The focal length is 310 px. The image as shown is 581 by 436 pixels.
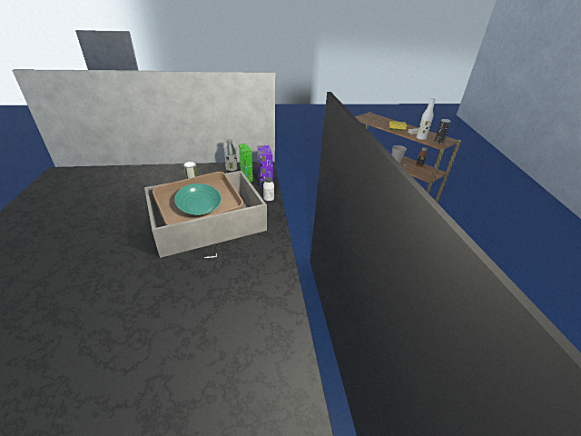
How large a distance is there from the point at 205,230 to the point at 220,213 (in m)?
0.08

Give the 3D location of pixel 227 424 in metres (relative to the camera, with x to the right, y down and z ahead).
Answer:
(-0.136, 0.445, 0.663)

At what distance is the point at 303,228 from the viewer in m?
2.58

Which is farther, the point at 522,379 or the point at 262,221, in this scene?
the point at 262,221

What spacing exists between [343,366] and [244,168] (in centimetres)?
108.3

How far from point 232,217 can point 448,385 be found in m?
0.80

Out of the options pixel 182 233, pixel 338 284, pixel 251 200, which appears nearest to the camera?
pixel 182 233

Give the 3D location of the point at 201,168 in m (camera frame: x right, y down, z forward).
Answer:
(-0.468, -0.262, 1.625)

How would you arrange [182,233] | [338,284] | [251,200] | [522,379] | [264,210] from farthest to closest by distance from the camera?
1. [338,284]
2. [251,200]
3. [264,210]
4. [182,233]
5. [522,379]

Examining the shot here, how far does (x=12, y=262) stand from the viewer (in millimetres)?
1028

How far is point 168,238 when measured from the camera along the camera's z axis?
3.418 feet

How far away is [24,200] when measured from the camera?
1.33m

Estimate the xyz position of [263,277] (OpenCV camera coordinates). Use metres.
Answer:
(-0.088, 0.196, 1.012)

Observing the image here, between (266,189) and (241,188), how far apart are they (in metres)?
0.13

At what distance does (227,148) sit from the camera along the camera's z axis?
4.994 feet

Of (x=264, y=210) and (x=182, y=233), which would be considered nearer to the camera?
(x=182, y=233)

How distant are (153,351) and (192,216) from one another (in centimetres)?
49.3

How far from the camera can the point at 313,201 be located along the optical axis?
9.599ft

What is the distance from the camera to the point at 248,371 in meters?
0.76

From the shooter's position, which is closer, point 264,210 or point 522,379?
point 522,379

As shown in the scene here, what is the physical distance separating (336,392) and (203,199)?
113.1 centimetres

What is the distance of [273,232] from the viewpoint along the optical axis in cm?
120.9

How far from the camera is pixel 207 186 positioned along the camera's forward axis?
121.6 cm
